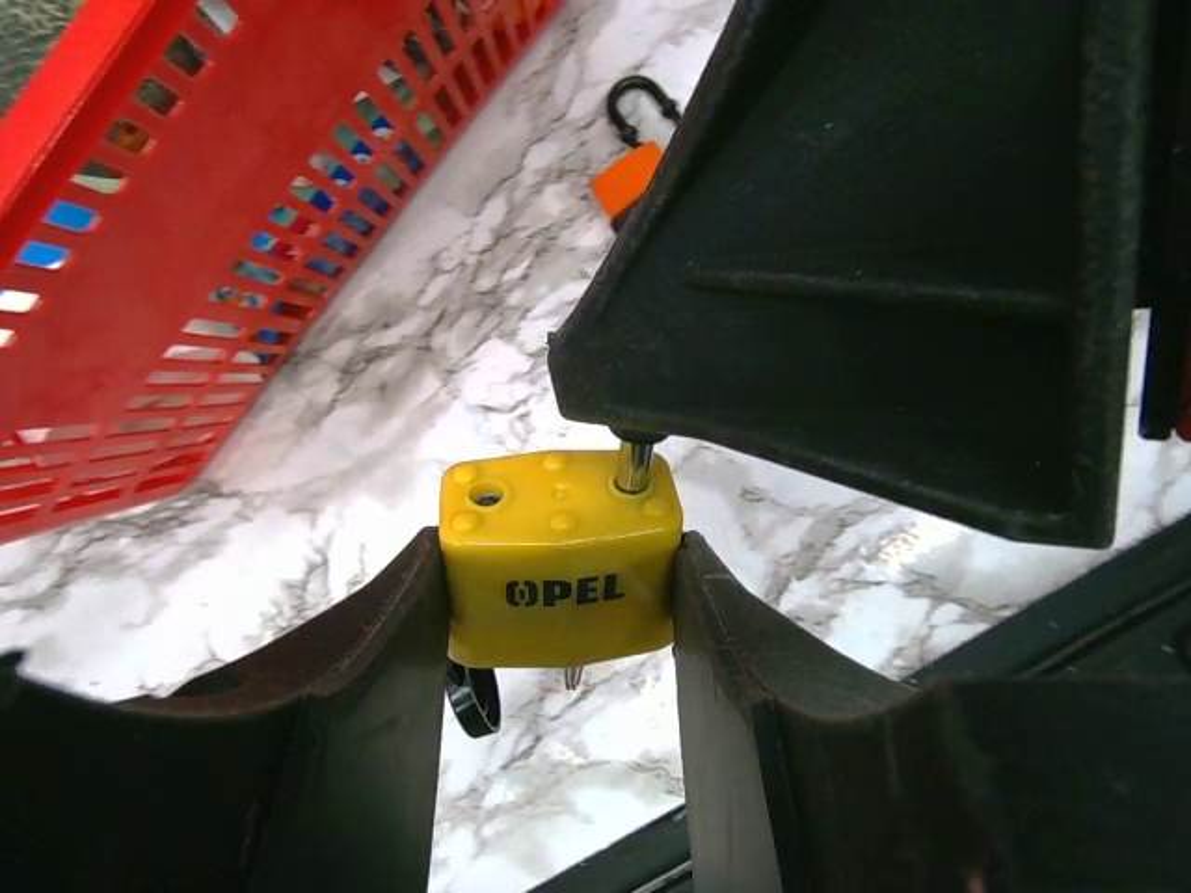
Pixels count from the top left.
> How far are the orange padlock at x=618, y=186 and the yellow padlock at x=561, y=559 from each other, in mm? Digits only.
300
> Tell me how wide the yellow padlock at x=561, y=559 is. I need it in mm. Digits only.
40
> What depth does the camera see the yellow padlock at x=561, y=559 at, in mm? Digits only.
127
